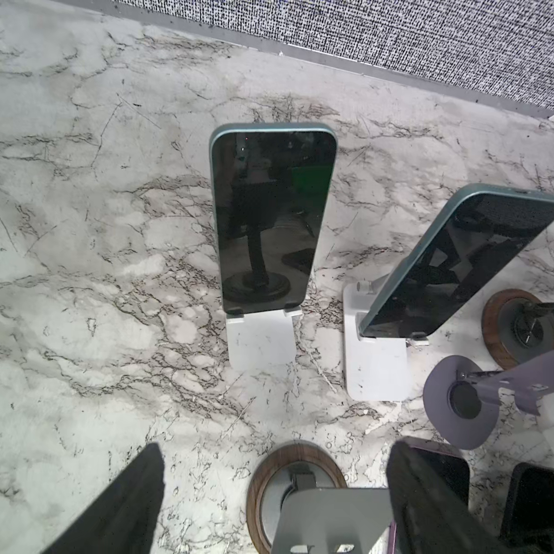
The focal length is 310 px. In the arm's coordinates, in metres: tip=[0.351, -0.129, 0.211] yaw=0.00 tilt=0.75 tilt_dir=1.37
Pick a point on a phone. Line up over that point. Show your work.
Phone: at (490, 220)
Going straight down, the gripper lands at: (232, 400)
Gap right in the picture ≈ 0.135 m
Gap up in the picture ≈ 0.102 m
Picture right, in the arm's axes = (cos(yaw), sin(yaw)) = (cos(0.00), sin(0.00)) = (1.000, 0.000)
Picture up, in the arm's axes = (-sin(yaw), cos(yaw)) = (0.000, 1.000)
Move = gap right × picture right + gap up × picture up = 0.135 × (1.000, 0.000) + 0.102 × (0.000, 1.000) = (0.135, 0.102) m
New position = tip + move = (0.351, -0.129) + (0.135, 0.102) = (0.486, -0.027) m
Distance to move = √(0.135² + 0.102²) = 0.169 m
Lined up to begin with (within 0.02 m)? 0.169 ≥ 0.02, so no
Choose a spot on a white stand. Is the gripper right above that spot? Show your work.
White stand: at (259, 333)
Going straight down, the gripper lands at: (232, 400)
Gap right in the picture ≈ 0.024 m
Gap up in the picture ≈ 0.057 m
Picture right, in the arm's axes = (cos(yaw), sin(yaw)) = (cos(0.00), sin(0.00)) = (1.000, 0.000)
Picture up, in the arm's axes = (-sin(yaw), cos(yaw)) = (0.000, 1.000)
Move = gap right × picture right + gap up × picture up = 0.024 × (1.000, 0.000) + 0.057 × (0.000, 1.000) = (0.024, 0.057) m
New position = tip + move = (0.351, -0.129) + (0.024, 0.057) = (0.375, -0.072) m
Distance to move = √(0.024² + 0.057²) = 0.062 m
Lined up (within 0.02 m)? 0.062 ≥ 0.02, so no
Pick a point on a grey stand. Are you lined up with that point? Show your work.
Grey stand: at (462, 402)
Going straight down, the gripper lands at: (232, 400)
Gap right in the picture ≈ 0.233 m
Gap up in the picture ≈ -0.006 m
Picture right, in the arm's axes = (cos(yaw), sin(yaw)) = (cos(0.00), sin(0.00)) = (1.000, 0.000)
Picture up, in the arm's axes = (-sin(yaw), cos(yaw)) = (0.000, 1.000)
Move = gap right × picture right + gap up × picture up = 0.233 × (1.000, 0.000) + (-0.006) × (0.000, 1.000) = (0.233, -0.006) m
New position = tip + move = (0.351, -0.129) + (0.233, -0.006) = (0.584, -0.135) m
Distance to move = √(0.233² + (-0.006)²) = 0.233 m
Lined up (within 0.02 m)? 0.233 ≥ 0.02, so no
